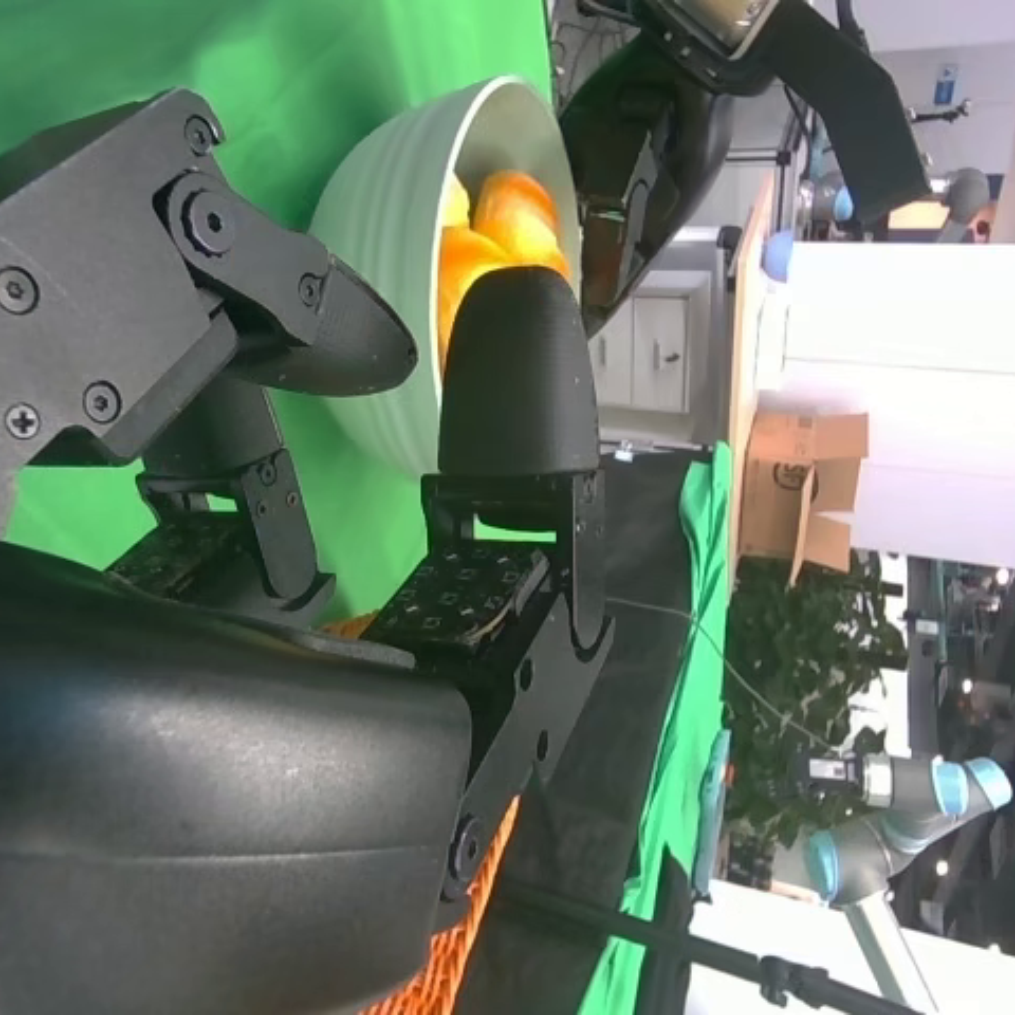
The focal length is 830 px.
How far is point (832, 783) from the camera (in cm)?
119.0
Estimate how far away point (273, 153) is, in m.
0.358
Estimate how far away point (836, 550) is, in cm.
240.1
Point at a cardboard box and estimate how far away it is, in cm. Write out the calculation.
Location: (802, 464)
Edge pixels: (797, 578), (809, 418)
Size in pixels = √((809 - 797)² + (578 - 418)²) = 160 px
True size ≈ 45.8 cm
Distance = focal length · true size / size in pixels = 830 · 45.8 / 160 = 237.6 cm
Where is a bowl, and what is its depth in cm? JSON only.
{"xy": [375, 220], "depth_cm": 31.0}
